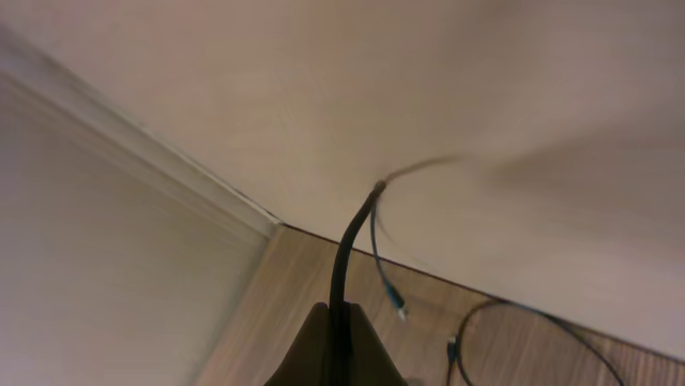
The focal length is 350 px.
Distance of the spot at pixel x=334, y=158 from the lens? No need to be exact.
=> 26 centimeters
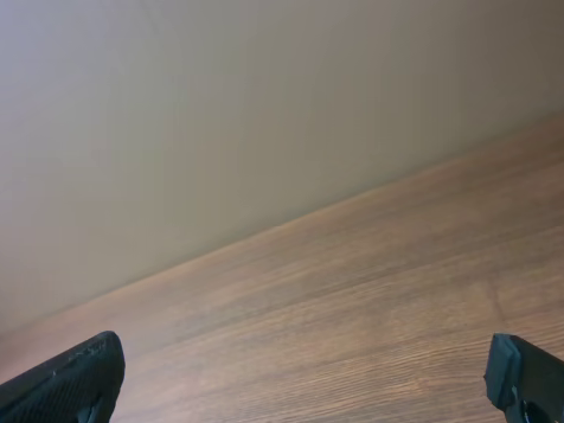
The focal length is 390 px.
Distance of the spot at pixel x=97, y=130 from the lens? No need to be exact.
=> 65 centimeters
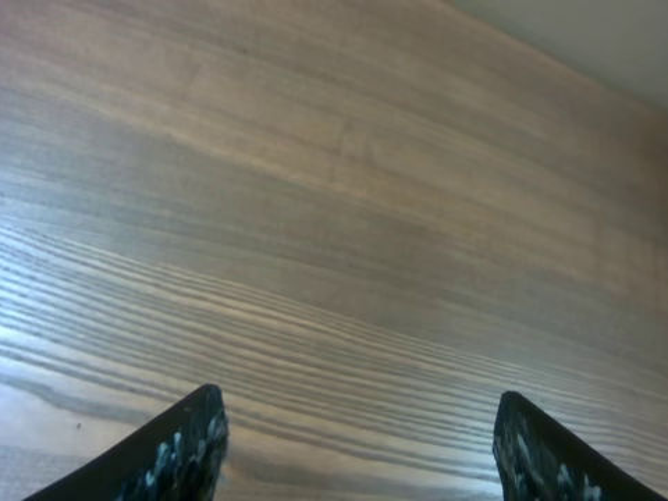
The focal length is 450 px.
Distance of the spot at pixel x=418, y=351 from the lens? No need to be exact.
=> 44 centimeters
